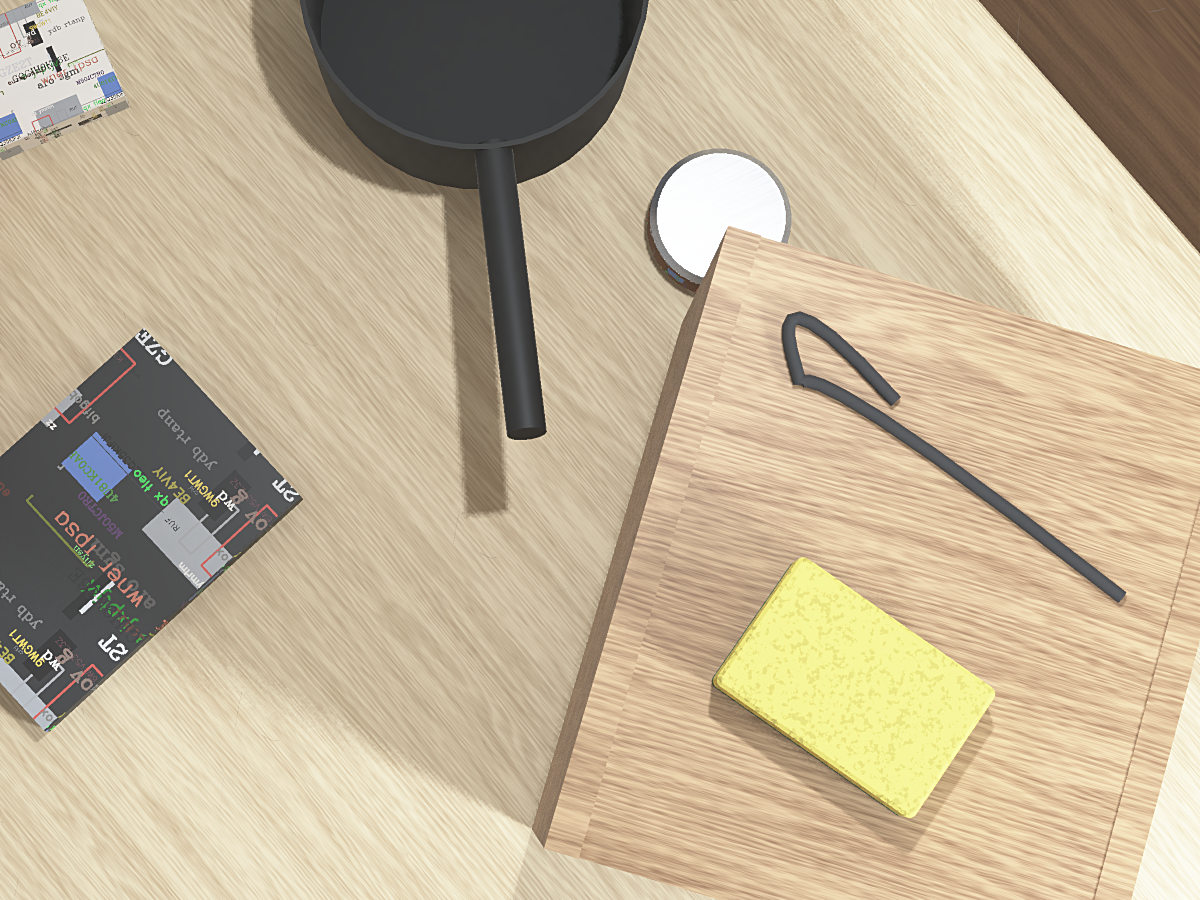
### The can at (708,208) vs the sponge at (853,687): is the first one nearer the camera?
no

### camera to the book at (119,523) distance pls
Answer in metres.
about 1.5 m

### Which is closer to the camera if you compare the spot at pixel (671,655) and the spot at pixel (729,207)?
the spot at pixel (671,655)

